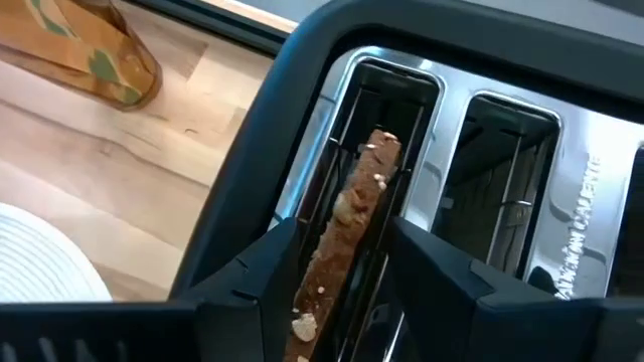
lateral offset of the brown toast at (347, 236) from the gripper fingers?
Answer:
Left by 0.2 centimetres
Tell me the distance between the camera and the brown toast at (347, 236).
Answer:
10.6 centimetres
